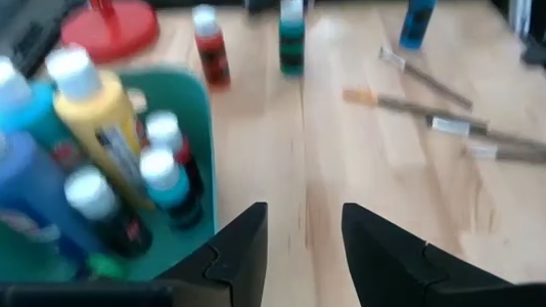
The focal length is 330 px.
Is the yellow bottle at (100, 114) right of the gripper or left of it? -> left
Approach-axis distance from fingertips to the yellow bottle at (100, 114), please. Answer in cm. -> 13.1
